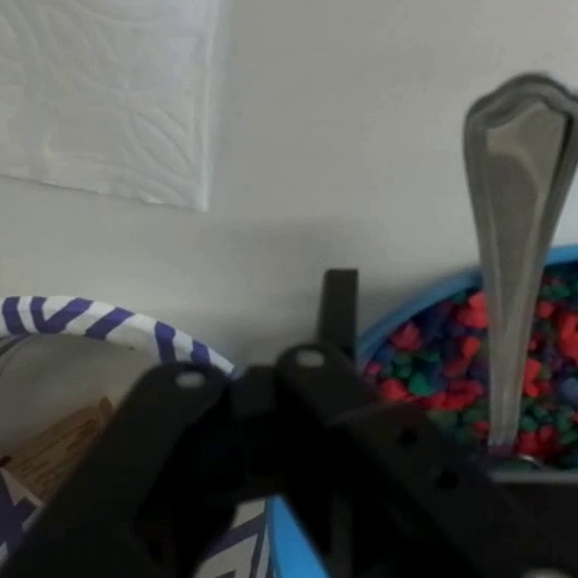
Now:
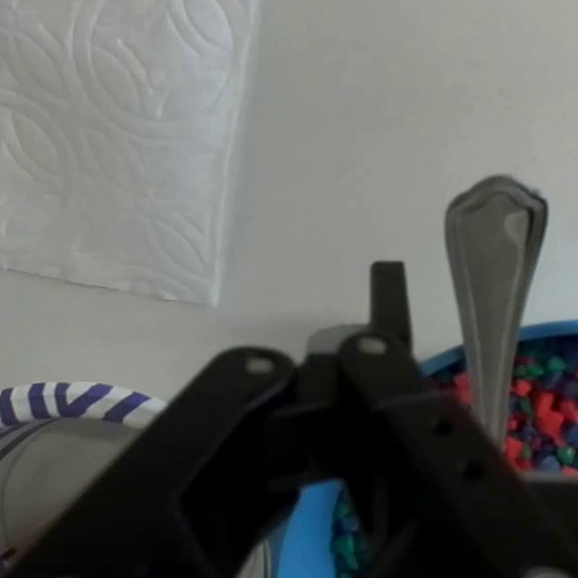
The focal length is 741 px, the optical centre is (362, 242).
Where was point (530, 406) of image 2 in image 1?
[552, 328]
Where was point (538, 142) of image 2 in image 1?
[573, 24]
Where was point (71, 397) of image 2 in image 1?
[48, 313]
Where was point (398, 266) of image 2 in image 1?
moved
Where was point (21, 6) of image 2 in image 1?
out of view
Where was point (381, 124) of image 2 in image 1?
[389, 2]
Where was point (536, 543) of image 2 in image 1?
on the gripper
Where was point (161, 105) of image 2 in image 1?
out of view
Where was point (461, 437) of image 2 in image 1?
on the gripper
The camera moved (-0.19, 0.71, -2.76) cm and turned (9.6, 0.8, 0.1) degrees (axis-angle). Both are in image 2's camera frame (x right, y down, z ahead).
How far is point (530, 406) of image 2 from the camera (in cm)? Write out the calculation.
Match in image 1: (552, 328)
Lens distortion: small
With the camera's turn undone = (552, 328) rotated by (-9.6, -0.8, -0.1) degrees = (548, 457)
Disparity in y = 457 - 406 = 51 px
Pixels from centre = 457 - 242 = 215 px
Depth = (focal length * move down - pixels from centre * move ahead) / disparity = (741 * 0.71 - 215 * (-2.76)) / 51 = (526.11 - (-593.4)) / 51 = 1119.51 / 51 = 22.0 cm
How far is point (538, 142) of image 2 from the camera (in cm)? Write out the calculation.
Match in image 1: (573, 24)
Lens distortion: small
With the camera's turn undone = (573, 24) rotated by (-9.6, -0.8, -0.1) degrees = (555, 154)
Disparity in x = 555 - 538 = 17 px
Pixels from centre = 555 - 362 = 193 px
Depth = (focal length * move right - pixels from centre * move ahead) / disparity = (741 * (-0.19) - 193 * (-2.76)) / 17 = (-140.79 - (-532.68)) / 17 = 391.89 / 17 = 23.1 cm
